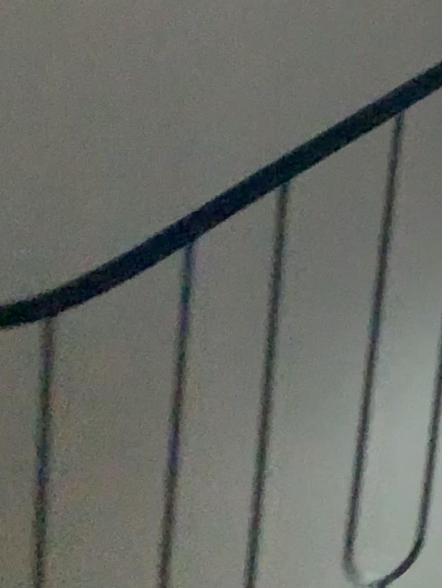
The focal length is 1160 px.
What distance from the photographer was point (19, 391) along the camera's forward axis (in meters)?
1.96

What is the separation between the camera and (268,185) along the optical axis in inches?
74.3

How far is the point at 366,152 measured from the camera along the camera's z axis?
1.96 meters

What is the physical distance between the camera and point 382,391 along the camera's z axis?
219 cm

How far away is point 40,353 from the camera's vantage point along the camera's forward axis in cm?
194

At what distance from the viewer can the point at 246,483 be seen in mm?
2179

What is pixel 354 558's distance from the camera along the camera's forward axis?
2.33m

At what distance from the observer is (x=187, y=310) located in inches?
78.8

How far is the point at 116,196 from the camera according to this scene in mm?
1879
